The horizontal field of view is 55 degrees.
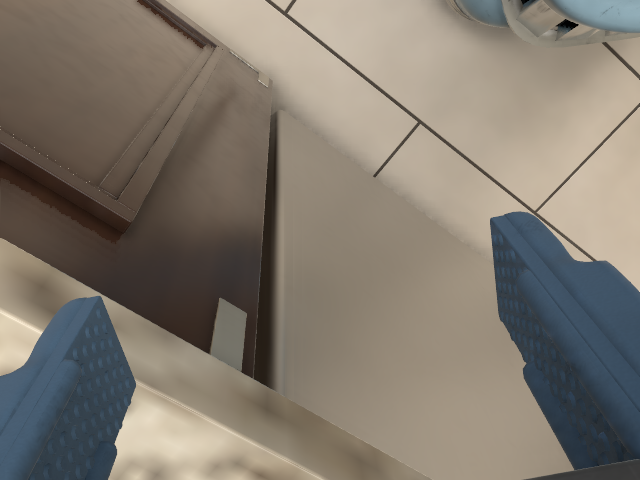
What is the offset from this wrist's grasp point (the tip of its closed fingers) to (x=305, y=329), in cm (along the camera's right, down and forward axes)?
(-0.7, 5.1, 30.5)

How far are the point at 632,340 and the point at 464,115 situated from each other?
1.049m

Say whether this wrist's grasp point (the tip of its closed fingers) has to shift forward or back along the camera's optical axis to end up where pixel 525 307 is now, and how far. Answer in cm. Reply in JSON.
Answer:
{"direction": "back", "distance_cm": 2.7}

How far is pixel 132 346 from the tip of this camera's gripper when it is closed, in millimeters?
90

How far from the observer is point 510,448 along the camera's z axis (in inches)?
21.06

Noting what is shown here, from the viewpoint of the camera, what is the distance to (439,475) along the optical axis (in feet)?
1.374

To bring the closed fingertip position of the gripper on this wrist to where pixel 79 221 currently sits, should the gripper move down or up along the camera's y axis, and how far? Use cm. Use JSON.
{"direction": "up", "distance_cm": 2.5}

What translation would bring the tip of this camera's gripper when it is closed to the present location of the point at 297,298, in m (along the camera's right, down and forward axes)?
(-0.014, 0.031, 0.338)

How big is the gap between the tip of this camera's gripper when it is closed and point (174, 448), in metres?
0.098

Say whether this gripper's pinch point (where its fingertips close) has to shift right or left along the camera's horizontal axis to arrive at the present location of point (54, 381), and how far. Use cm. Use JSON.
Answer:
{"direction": "left", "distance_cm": 4.7}

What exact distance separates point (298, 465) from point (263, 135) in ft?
1.553

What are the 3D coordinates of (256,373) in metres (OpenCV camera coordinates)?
(-0.043, 0.089, 0.409)

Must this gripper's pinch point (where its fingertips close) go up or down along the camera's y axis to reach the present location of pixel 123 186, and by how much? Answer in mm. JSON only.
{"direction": "up", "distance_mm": 47}

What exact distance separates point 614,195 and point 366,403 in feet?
3.088

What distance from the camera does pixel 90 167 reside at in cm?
35.0

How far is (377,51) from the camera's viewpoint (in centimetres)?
103.6

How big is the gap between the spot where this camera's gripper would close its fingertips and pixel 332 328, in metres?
0.341

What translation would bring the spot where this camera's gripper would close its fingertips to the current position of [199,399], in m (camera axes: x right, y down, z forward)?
(-0.039, 0.040, 0.063)

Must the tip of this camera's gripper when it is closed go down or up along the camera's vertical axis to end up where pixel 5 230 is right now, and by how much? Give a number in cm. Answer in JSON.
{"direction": "up", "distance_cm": 2.0}

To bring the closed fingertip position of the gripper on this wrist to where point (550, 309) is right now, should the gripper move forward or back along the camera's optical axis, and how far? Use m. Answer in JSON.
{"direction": "back", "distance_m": 0.046}
